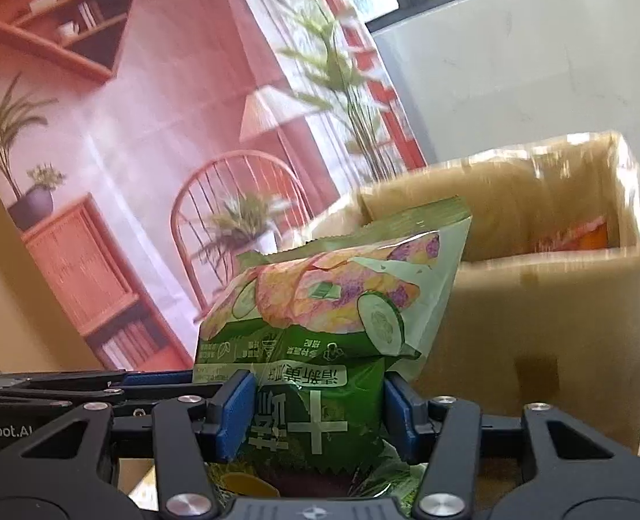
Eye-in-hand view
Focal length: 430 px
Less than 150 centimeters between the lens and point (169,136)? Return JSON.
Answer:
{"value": true}
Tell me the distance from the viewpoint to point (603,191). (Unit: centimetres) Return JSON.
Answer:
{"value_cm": 31.1}
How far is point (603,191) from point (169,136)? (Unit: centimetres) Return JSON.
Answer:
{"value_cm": 99.9}
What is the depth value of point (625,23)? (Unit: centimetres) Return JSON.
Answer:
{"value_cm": 102.7}
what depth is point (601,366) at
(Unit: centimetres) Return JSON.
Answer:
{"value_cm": 20.9}
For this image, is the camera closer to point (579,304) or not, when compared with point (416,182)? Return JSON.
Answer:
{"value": true}
